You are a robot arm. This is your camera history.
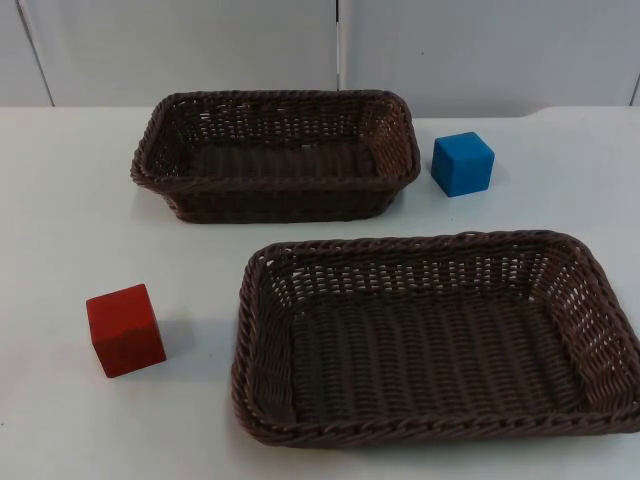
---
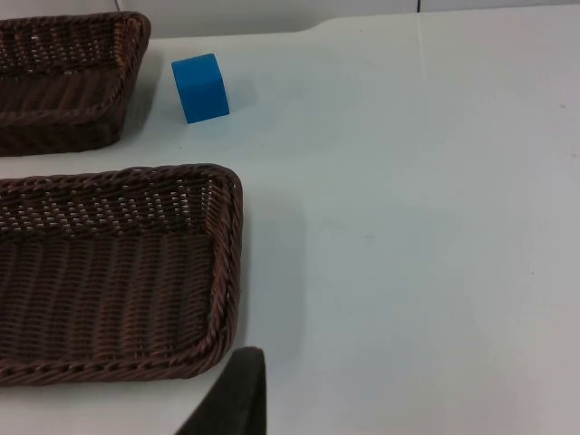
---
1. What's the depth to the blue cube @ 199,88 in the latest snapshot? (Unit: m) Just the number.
0.589
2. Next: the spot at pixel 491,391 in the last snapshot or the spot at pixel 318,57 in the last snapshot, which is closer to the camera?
spot at pixel 491,391 in the last snapshot
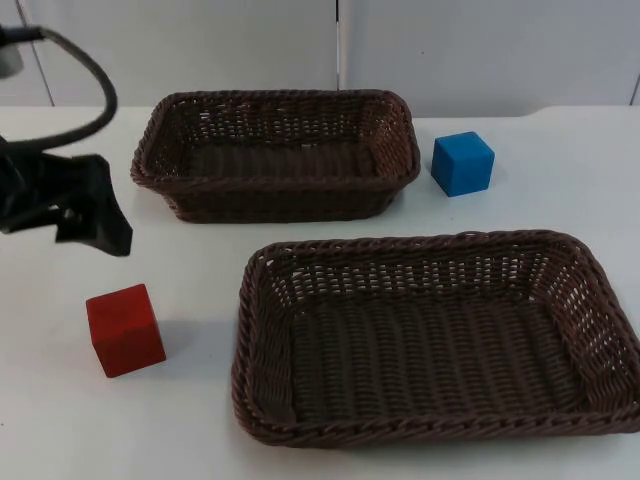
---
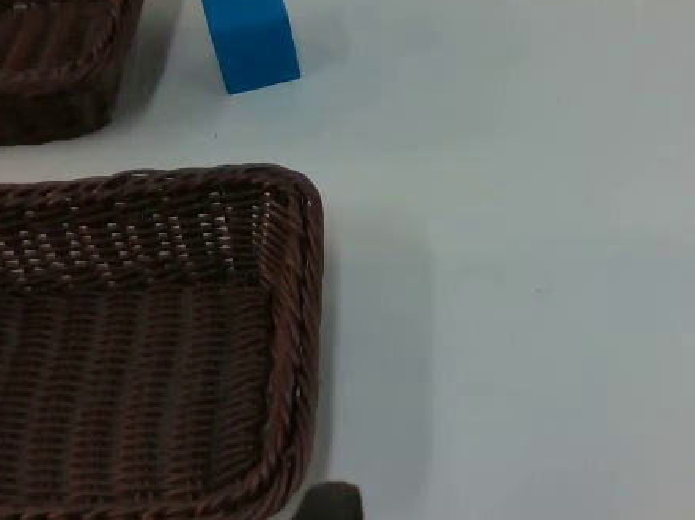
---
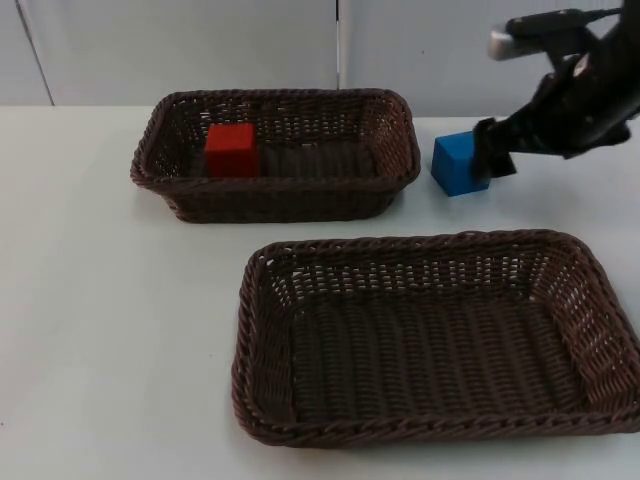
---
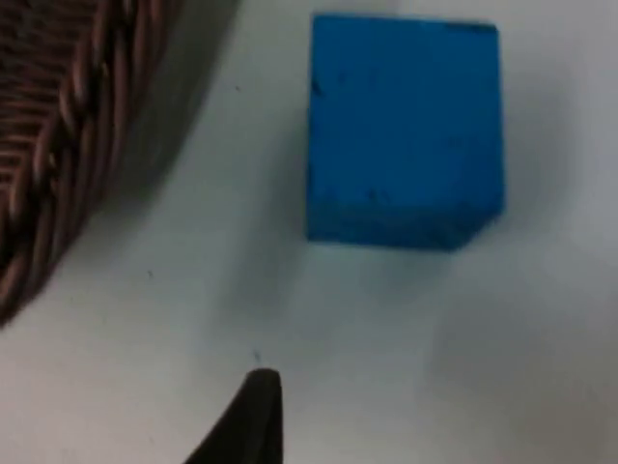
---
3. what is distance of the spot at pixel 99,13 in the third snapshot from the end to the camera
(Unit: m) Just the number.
0.679
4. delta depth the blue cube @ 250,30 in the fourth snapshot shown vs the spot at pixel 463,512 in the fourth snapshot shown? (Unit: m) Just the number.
0.182
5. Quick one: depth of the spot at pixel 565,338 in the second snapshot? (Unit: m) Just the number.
0.414
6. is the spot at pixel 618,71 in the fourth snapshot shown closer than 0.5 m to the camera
no
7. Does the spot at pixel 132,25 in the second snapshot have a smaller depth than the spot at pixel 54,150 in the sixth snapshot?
no
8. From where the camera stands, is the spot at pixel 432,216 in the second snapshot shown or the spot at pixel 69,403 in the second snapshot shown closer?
spot at pixel 69,403 in the second snapshot shown
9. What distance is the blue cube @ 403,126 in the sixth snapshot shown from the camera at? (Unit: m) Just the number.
0.144
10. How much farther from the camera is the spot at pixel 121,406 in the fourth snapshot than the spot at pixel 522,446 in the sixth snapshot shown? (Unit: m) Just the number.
0.289
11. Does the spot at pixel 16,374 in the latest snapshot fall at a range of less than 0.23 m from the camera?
yes
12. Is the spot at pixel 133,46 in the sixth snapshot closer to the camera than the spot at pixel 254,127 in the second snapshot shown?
yes
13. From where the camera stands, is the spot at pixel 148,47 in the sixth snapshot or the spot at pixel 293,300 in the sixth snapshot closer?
spot at pixel 148,47 in the sixth snapshot
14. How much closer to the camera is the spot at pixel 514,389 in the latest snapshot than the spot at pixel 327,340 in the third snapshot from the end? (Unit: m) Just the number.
0.307
